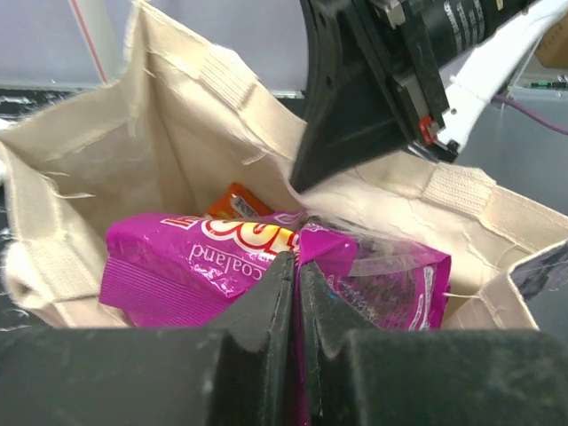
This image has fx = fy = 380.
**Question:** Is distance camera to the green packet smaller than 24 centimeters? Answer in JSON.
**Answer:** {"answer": null}

**Question:** Where in the image do you see an orange packet, and how far from the camera (in cm)? Answer in JSON.
**Answer:** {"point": [233, 201], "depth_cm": 30}

